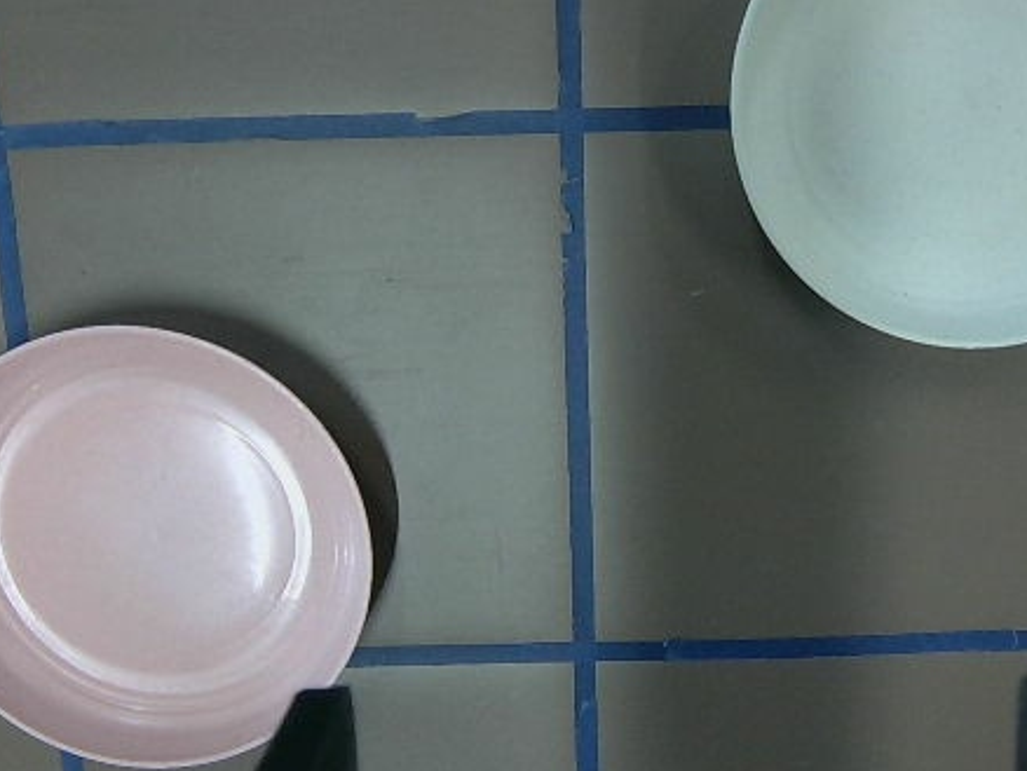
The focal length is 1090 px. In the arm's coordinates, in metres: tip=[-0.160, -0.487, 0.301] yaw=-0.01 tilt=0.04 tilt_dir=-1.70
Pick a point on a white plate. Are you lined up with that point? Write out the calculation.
White plate: at (988, 99)
Going straight down, the gripper lands at: (632, 334)
Offset right in the picture ≈ 0.147 m
Offset up in the picture ≈ 0.097 m
Picture right, in the arm's axes = (cos(yaw), sin(yaw)) = (cos(-0.01), sin(-0.01)) = (1.000, -0.010)
Picture up, in the arm's axes = (-sin(yaw), cos(yaw)) = (0.010, 1.000)
Move = offset right × picture right + offset up × picture up = 0.147 × (1.000, -0.010) + 0.097 × (0.010, 1.000) = (0.148, 0.096) m
Goal = tip + move = (-0.160, -0.487) + (0.148, 0.096) = (-0.012, -0.391) m
Length of the move = √(0.148² + 0.096²) = 0.176 m
Lined up (within 0.02 m)? 0.176 ≥ 0.02, so no
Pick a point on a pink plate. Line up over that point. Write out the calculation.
Pink plate: at (137, 533)
Going straight down, the gripper lands at: (632, 334)
Offset right in the picture ≈ -0.223 m
Offset up in the picture ≈ -0.085 m
Picture right, in the arm's axes = (cos(yaw), sin(yaw)) = (cos(-0.01), sin(-0.01)) = (1.000, -0.010)
Picture up, in the arm's axes = (-sin(yaw), cos(yaw)) = (0.010, 1.000)
Move = offset right × picture right + offset up × picture up = -0.223 × (1.000, -0.010) + (-0.085) × (0.010, 1.000) = (-0.224, -0.083) m
Goal = tip + move = (-0.160, -0.487) + (-0.224, -0.083) = (-0.384, -0.570) m
Length of the move = √((-0.224)² + (-0.083)²) = 0.239 m
Lined up to begin with (within 0.02 m)? 0.239 ≥ 0.02, so no
